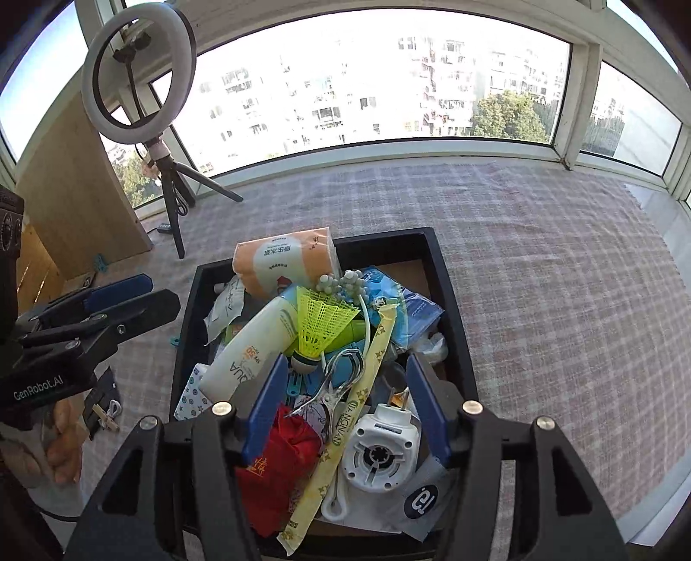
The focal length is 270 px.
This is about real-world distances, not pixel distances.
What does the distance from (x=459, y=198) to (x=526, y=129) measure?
0.29 metres

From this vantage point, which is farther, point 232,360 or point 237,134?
point 237,134

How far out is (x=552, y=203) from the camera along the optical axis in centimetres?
36.2

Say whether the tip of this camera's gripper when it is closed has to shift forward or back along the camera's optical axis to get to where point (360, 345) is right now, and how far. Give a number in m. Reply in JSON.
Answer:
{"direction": "forward", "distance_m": 0.105}

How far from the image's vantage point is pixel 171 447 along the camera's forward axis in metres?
0.06

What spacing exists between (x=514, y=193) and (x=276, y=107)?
46.6 cm

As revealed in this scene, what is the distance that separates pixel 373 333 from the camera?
0.24 metres

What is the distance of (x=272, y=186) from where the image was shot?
48.8 cm

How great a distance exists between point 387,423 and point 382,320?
9.6cm

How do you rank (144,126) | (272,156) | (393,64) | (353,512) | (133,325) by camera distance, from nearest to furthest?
(133,325), (353,512), (144,126), (393,64), (272,156)

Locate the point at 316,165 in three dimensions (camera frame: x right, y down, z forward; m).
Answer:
(-0.057, -0.240, 0.486)

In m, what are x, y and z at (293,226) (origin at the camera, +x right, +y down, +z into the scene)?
(-0.084, -0.097, 0.414)

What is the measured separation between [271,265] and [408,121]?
40.2 centimetres

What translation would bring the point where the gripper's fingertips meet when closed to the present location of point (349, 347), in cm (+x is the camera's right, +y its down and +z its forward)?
(0.2, 1.7, 10.4)

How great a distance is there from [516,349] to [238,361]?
0.952 feet

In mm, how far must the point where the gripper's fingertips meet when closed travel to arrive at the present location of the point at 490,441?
82

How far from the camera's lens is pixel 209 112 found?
39.4 centimetres

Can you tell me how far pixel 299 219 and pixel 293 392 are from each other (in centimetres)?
28.1

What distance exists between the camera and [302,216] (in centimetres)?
42.3

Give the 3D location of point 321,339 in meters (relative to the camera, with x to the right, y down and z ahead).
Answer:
(-0.022, 0.045, 0.230)

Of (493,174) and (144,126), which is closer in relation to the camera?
(144,126)

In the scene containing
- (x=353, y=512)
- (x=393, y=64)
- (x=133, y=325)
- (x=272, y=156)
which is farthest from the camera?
(x=272, y=156)

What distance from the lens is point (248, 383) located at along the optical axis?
0.301 ft

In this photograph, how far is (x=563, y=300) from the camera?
0.890 ft

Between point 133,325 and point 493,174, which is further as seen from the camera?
point 493,174

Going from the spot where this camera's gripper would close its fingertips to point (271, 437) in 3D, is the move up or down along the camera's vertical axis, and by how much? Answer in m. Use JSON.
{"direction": "down", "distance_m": 0.080}

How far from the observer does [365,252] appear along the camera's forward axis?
327mm
